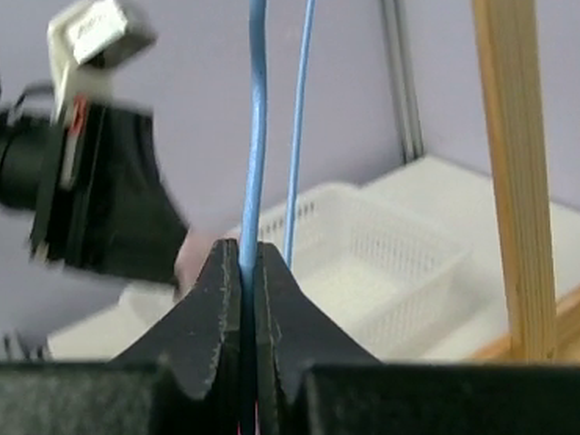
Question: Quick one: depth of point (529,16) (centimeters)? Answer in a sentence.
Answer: Point (529,16) has a depth from the camera of 44.9 centimeters.

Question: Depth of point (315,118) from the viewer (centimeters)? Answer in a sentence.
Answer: Seen from the camera, point (315,118) lies at a depth of 101.2 centimeters.

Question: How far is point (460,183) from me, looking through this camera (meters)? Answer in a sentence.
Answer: Along the camera's viewing axis, point (460,183) is 1.003 meters out.

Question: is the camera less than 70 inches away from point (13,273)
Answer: Yes

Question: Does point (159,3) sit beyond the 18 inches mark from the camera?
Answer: Yes

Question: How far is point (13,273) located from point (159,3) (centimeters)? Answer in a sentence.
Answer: Measured in 3D, the distance from point (13,273) to point (159,3) is 42.9 centimeters.

